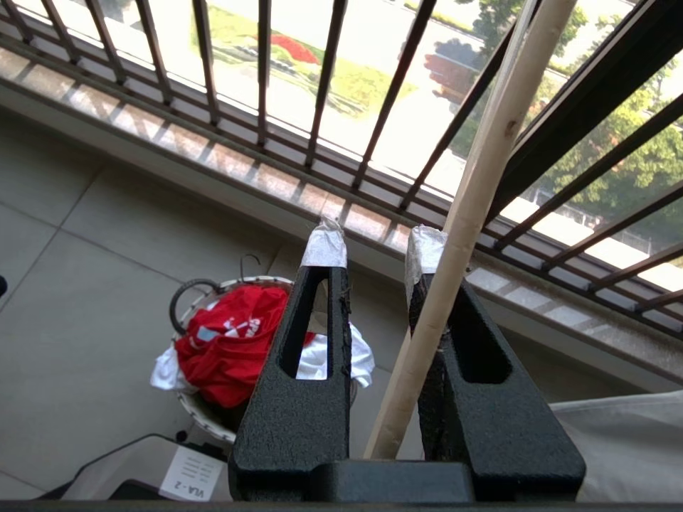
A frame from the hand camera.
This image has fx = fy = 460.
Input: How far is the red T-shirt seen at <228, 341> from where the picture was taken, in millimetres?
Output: Estimated at 858 millimetres.
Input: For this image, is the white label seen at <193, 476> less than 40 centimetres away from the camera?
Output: no
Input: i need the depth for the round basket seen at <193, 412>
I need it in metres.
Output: About 0.90 metres.
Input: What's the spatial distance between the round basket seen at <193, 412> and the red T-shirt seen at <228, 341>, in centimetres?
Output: Roughly 17 centimetres.
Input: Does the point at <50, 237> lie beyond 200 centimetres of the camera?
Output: no
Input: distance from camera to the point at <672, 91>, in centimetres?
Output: It's 65 centimetres away.
